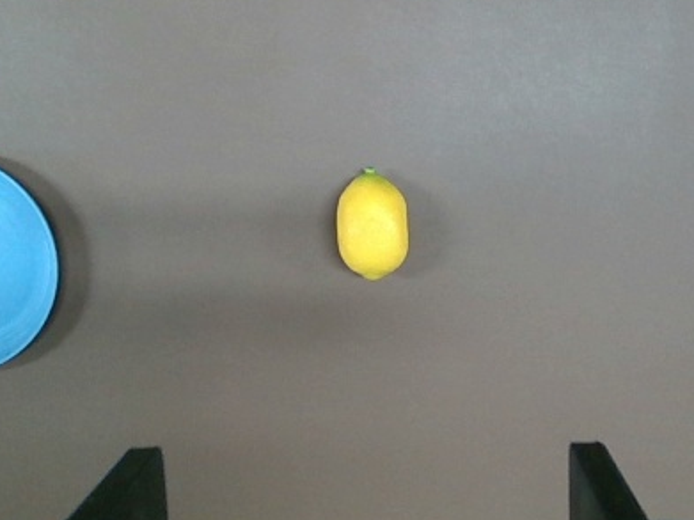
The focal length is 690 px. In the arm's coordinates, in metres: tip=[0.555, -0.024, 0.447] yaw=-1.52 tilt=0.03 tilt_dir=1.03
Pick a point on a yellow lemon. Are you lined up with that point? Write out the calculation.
Yellow lemon: at (371, 226)
Going straight down, the gripper lands at: (407, 228)
Offset right in the image ≈ -0.028 m
Offset up in the image ≈ 0.003 m
Image right, in the arm's axes = (cos(yaw), sin(yaw)) = (cos(-1.52), sin(-1.52)) = (0.051, -0.999)
Image up, in the arm's axes = (-sin(yaw), cos(yaw)) = (0.999, 0.051)
Move = offset right * image right + offset up * image up = -0.028 * (0.051, -0.999) + 0.003 * (0.999, 0.051) = (0.002, 0.028) m
Target = tip + move = (0.555, -0.024) + (0.002, 0.028) = (0.557, 0.004) m
Length of the move = sqrt(0.002^2 + 0.028^2) = 0.028 m
Lined up (within 0.02 m)? 0.028 >= 0.02, so no
